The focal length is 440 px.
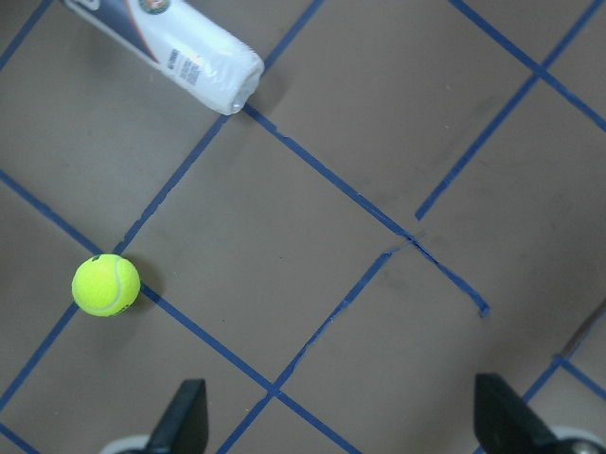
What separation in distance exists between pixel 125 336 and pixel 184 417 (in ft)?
1.44

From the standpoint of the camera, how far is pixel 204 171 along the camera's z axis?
50.3cm

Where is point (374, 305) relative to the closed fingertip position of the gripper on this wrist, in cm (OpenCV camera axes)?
(6.9, 3.1, 34.9)

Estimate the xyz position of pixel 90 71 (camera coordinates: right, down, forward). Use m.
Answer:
(-0.242, -0.179, 0.497)

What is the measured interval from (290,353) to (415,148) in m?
0.28

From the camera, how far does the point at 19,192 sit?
0.51 meters

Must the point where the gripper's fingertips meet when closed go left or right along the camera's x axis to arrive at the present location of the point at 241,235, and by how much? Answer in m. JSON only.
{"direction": "left", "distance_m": 0.084}

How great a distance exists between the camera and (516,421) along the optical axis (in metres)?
0.12

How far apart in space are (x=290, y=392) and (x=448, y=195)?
0.963 ft

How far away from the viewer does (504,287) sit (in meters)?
0.51

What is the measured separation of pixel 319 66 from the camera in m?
0.49

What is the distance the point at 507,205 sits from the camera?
19.70 inches

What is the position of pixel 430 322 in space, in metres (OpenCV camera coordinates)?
(0.146, 0.108, 0.510)

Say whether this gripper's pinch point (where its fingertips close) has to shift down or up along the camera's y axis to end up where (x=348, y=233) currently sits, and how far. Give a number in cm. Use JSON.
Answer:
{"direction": "up", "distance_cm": 5.3}

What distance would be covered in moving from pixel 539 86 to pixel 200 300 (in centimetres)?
45.5

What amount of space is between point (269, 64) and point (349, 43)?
9.3cm

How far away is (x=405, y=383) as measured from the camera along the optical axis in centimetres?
51.5

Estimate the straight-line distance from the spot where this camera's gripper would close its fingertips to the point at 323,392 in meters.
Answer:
0.38

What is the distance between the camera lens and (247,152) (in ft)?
1.64

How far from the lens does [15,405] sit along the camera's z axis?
52.2 centimetres

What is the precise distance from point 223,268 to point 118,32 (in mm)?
268

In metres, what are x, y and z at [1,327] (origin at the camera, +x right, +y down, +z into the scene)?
(-0.358, 0.117, 0.517)
